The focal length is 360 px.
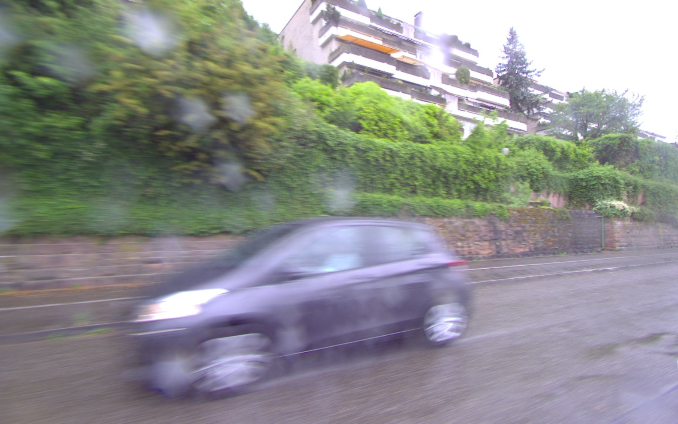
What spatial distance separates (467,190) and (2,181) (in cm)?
1353

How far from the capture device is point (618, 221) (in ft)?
61.0

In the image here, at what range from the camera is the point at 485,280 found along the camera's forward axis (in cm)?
461

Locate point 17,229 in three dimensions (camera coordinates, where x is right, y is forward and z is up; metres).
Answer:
(-5.86, 6.71, -0.32)

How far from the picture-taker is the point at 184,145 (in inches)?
339

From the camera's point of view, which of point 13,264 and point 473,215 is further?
point 473,215

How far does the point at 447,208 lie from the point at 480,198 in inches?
124

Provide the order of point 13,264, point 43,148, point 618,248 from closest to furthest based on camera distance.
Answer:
point 13,264
point 43,148
point 618,248

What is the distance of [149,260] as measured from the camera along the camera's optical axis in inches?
307

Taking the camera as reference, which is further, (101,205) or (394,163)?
(394,163)

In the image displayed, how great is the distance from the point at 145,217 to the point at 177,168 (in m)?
1.27

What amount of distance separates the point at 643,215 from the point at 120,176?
24619mm

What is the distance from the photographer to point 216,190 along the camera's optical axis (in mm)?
9068

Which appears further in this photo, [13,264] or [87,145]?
[87,145]

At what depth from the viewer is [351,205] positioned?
10480 millimetres

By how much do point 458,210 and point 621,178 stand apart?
13.9 m

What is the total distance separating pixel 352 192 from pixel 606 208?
579 inches

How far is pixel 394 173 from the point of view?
12.1 meters

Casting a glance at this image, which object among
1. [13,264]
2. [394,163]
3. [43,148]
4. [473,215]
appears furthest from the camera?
[473,215]

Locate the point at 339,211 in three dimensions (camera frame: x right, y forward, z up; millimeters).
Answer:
(30, 10246, 29)

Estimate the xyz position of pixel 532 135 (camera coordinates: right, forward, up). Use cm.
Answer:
(1062, 1974, 404)

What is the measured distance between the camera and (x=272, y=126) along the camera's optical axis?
8.92 m

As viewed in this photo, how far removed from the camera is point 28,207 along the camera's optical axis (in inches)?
274
